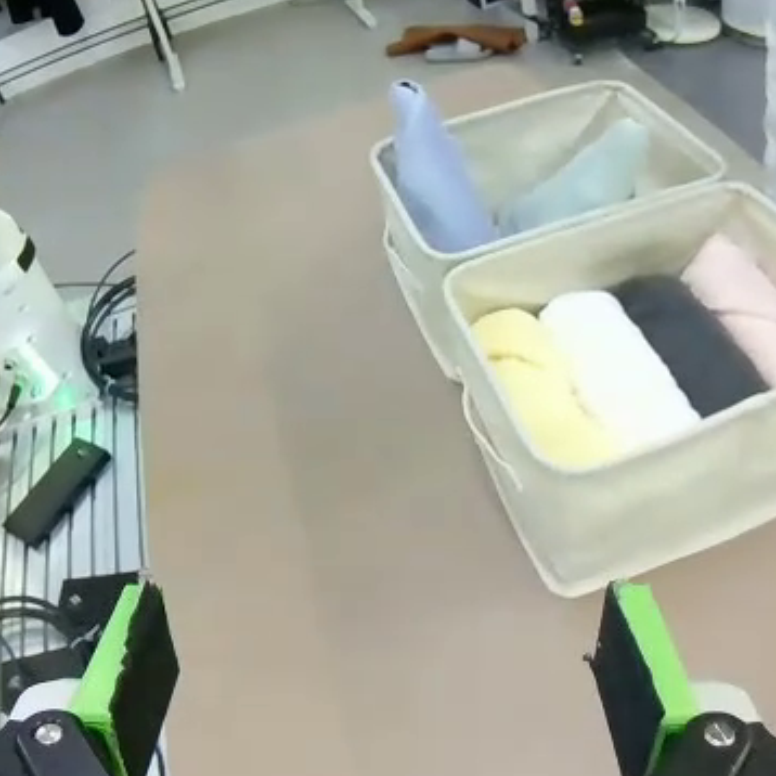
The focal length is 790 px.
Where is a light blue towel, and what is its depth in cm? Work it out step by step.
Pixel: (434, 183)
Opposite edges: (396, 184), (461, 153)
Size in the image = √((461 − 396)² + (184 − 153)²) = 72 px
Actual size ≈ 6.7 cm
Depth = focal length × actual size / size in the image = 790 × 6.7 / 72 = 73.5 cm
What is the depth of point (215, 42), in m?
3.888
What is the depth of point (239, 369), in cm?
77.3
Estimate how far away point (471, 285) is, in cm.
59.5
